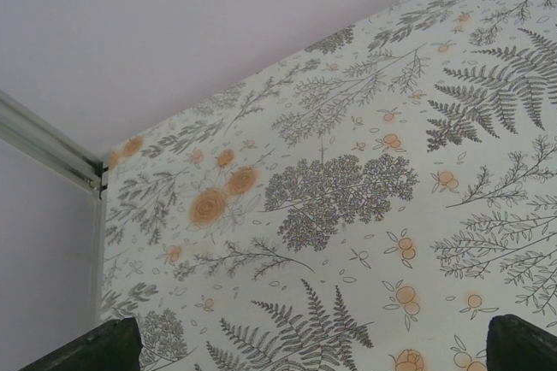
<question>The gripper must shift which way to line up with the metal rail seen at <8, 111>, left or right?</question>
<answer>left</answer>
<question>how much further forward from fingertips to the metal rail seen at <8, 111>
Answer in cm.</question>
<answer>31.4 cm</answer>
